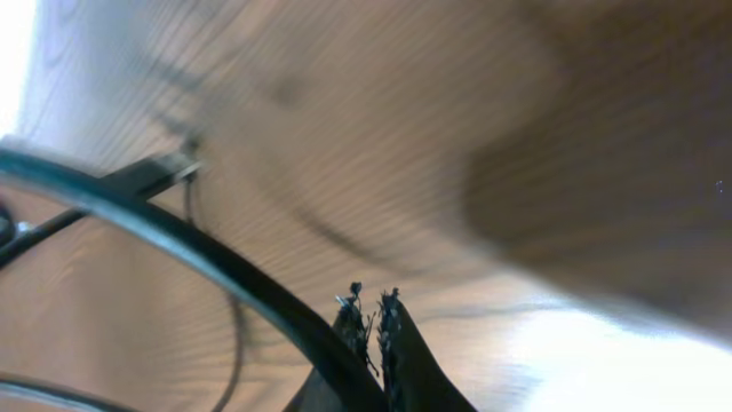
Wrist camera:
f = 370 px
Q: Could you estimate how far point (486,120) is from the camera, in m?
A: 0.131 meters, roughly.
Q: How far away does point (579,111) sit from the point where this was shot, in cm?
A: Its depth is about 11.2 centimeters.
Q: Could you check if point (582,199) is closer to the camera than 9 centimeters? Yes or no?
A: No
